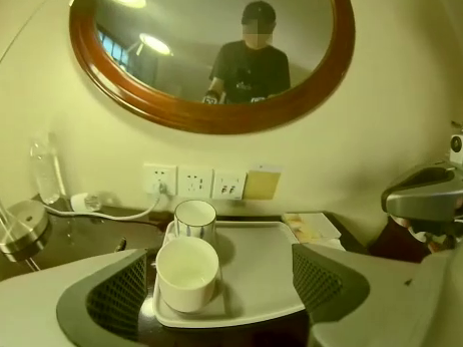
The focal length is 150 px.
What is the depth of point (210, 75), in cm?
30.7
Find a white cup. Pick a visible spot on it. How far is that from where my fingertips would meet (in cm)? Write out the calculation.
Where the fingertips would meet: pixel (230, 243), depth ≈ 11.0 cm
White cup: pixel (194, 217), depth ≈ 26.0 cm
Forward = object depth - fingertip depth = 26.0 - 11.0 = 15.0 cm
Right of the fingertips ≈ -5.3 cm
Down from the fingertips ≈ 2.3 cm
Distance = √(forward² + right² + down²) = √(15.0² + (-5.3)² + 2.3²) = 16.1 cm
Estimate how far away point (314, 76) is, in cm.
31.8
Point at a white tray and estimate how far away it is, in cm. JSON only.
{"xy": [255, 286], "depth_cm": 24.2}
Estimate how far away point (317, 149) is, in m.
0.419
